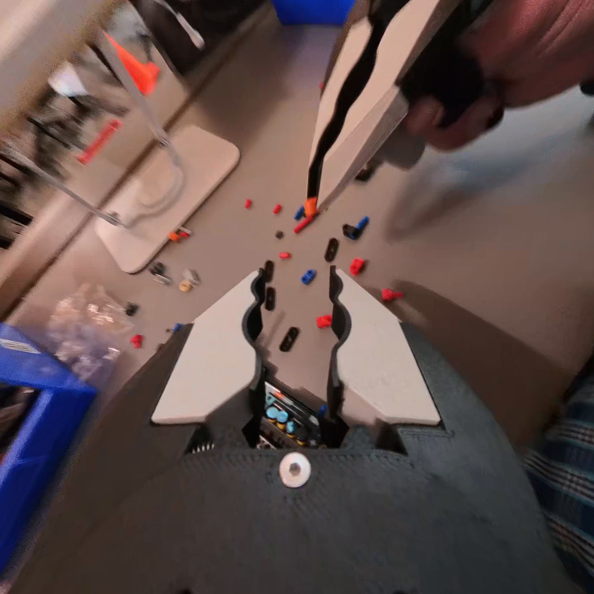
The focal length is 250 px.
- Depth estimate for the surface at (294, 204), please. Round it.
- The surface at (294, 204) lies at roughly 27 centimetres from the camera.
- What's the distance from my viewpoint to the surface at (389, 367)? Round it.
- Measured from the camera, the surface at (389, 367) is 8 centimetres away.
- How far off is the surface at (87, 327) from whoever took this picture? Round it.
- The z-distance from the camera to the surface at (87, 327) is 31 centimetres.
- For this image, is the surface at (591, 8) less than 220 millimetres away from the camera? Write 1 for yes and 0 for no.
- 1
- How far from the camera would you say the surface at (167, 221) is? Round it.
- The surface at (167, 221) is at a depth of 33 centimetres.
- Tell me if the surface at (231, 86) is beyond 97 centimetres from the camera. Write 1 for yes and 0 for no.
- 0
